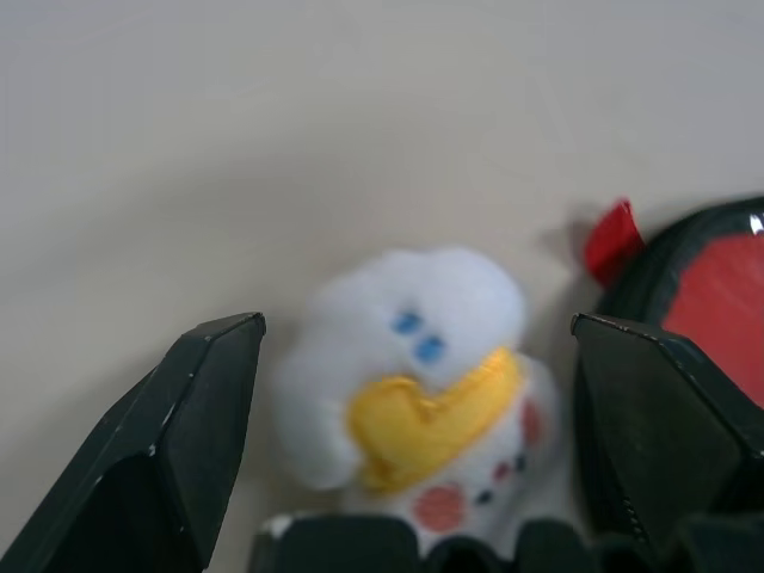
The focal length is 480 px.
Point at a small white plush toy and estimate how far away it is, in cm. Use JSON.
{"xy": [410, 406], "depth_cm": 9.8}
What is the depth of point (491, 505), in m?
0.102
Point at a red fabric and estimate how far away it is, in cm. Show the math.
Location: (614, 244)
Opposite edges: (588, 270), (633, 221)
Apparent size = sqrt((633 - 588)^2 + (270 - 221)^2) = 67 px
Real size: about 2.1 cm
Distance from the camera = focal length * real size / apparent size = 480 * 2.1 / 67 = 15.0 cm
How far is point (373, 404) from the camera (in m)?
0.097
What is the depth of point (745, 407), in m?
0.064
